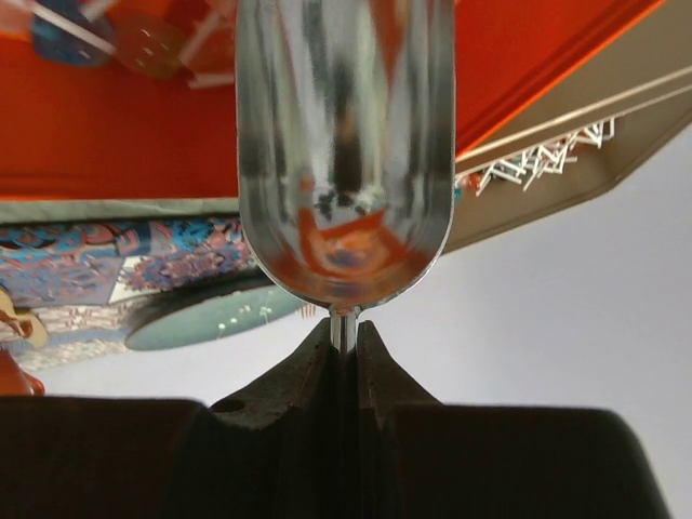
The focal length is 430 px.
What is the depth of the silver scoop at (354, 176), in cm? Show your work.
Real size ≈ 5.7 cm
Opposite edges: (239, 176), (452, 176)
Size in the image = 452 − 239 = 213 px
Depth = focal length × real size ÷ size in the image = 430 × 5.7 ÷ 213 = 11.5 cm
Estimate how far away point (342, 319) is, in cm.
11.6
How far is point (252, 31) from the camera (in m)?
0.103
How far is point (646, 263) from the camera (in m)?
0.436
